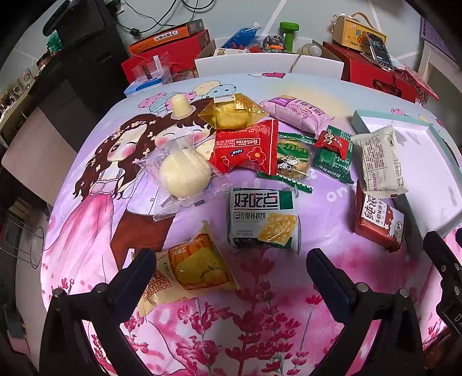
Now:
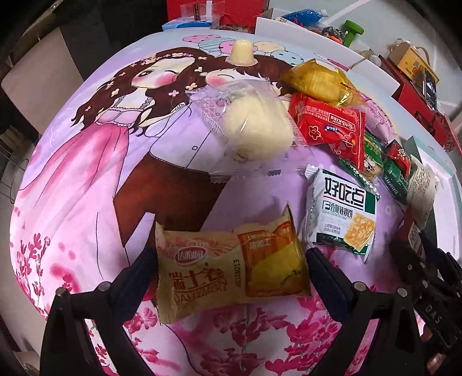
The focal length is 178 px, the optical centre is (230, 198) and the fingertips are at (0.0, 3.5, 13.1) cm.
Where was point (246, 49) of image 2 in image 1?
[181, 103]
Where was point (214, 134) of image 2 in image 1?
[161, 187]
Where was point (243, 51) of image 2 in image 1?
[179, 106]
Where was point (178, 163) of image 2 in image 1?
[143, 212]
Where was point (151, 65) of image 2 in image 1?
[118, 139]
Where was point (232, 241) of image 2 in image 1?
[164, 252]
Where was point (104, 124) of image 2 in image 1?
[96, 195]
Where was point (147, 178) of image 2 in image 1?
[127, 227]
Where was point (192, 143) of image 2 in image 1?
[150, 197]
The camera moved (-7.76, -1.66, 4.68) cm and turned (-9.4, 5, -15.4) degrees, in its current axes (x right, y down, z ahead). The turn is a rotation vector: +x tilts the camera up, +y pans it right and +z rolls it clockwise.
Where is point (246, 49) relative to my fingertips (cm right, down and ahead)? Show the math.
In image 1: (181, 103)
Lens distortion: too large to triangulate
Estimated depth ~ 18.3 cm
Right of the camera ~ 2.3 cm
Down from the camera ~ -21.1 cm
Offset = (right, down, depth) - fingertips = (2.3, -21.1, 18.3) - (0.0, 3.5, 13.1) = (2.3, -24.6, 5.2) cm
Would the fingertips close on that exact spot? no
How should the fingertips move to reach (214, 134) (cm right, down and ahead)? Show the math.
In image 1: (161, 187)
Lens distortion: small
With the camera's turn undone = (161, 187) rotated by (9.4, -5, 15.4) degrees = (150, 135)
Shift in x = 150 - 214 = -64 px
Pixels from centre = 150 - 230 = -80 px
Depth = (focal length * move right - pixels from centre * move ahead) / shift = (178 * (-7.76) - (-80) * 4.68) / (-64) = (-1381.28 - (-374.4)) / (-64) = -1006.88 / (-64) = 15.7 cm
Right of the camera ~ -1.4 cm
Down from the camera ~ -6.1 cm
Offset = (right, down, depth) - fingertips = (-1.4, -6.1, 15.7) - (0.0, 3.5, 13.1) = (-1.4, -9.6, 2.6) cm
Would the fingertips close on that exact spot? no
